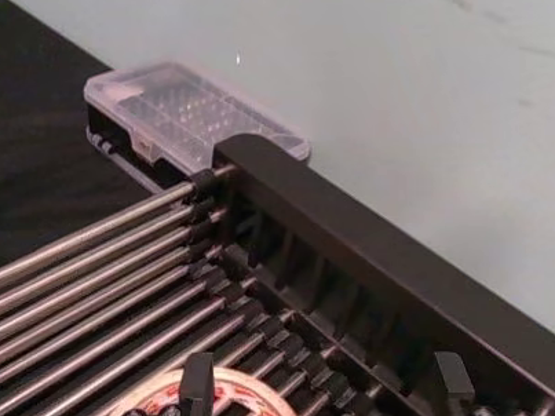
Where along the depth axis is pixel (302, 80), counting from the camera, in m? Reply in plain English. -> That's 0.382 m.
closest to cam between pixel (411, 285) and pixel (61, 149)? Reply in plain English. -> Going with pixel (411, 285).
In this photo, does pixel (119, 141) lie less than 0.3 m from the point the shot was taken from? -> No
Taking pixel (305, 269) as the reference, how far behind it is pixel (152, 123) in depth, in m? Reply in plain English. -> About 0.088 m.
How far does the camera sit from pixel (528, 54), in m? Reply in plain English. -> Somewhere near 0.267 m.
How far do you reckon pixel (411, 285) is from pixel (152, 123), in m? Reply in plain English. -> The distance is about 0.227 m.
